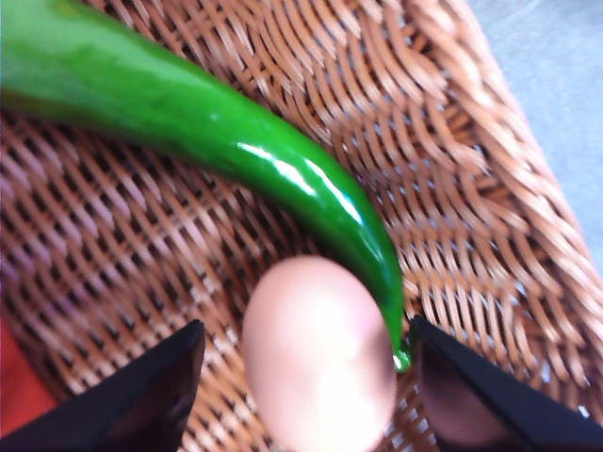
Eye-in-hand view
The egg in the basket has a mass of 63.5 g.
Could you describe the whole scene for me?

A close-up view looks into a brown woven basket holding a curved, glossy green pepper and a smooth pinkish-brown egg. Two dark, blurry gripper fingers sit on either side of the egg, and part of something red shows at the left edge. A grey surface is visible beyond the basket's rim.

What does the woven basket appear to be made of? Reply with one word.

Wicker

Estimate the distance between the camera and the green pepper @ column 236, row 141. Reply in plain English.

Looks like 11.1 centimeters.

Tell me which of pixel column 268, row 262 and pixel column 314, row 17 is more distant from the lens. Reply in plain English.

It's pixel column 268, row 262.

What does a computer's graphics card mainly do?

A graphics card mainly processes and renders images so they can be shown on a display.

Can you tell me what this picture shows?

A long, shiny green pepper and a pinkish-brown egg are in a woven basket, with dark gripper fingers reaching in on either side of the egg.

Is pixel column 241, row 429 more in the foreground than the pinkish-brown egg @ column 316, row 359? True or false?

False.

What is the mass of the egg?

The egg has a mass of 63.5 g.

